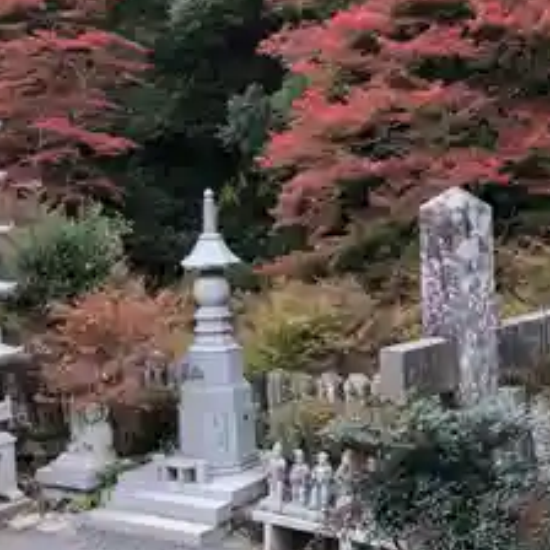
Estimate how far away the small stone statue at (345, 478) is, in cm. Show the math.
Edge pixels: (345, 450), (342, 506)
True size ≈ 34.7 cm
Apparent size = √((345 − 342)² + (506 − 450)²) = 56 px
Focal length ≈ 1110 px
Depth = focal length × true size / apparent size = 1110 × 34.7 / 56 = 687.8 cm
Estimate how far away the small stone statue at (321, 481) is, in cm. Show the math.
Edge pixels: (324, 451), (320, 511)
True size ≈ 37.7 cm
Apparent size = √((324 − 320)² + (511 − 451)²) = 60 px
Depth = focal length × true size / apparent size = 1110 × 37.7 / 60 = 697.5 cm
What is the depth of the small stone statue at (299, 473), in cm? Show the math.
Edge pixels: (299, 448), (299, 505)
True size ≈ 36.2 cm
Apparent size = 505 − 448 = 57 px
Depth = focal length × true size / apparent size = 1110 × 36.2 / 57 = 704.9 cm
